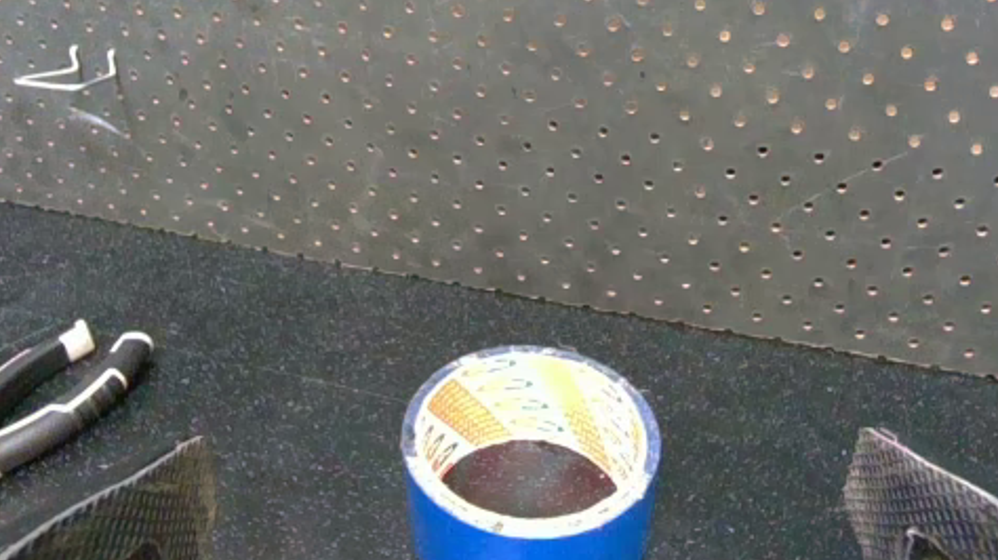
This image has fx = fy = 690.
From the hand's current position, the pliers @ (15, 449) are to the left.
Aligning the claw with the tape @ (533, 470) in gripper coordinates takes 0.3 cm left and 15.2 cm down.
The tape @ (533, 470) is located 20.2 cm from the end effector's fingertips.
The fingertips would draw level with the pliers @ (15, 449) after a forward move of 13.0 cm.
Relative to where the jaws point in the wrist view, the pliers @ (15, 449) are 14.1 cm down.
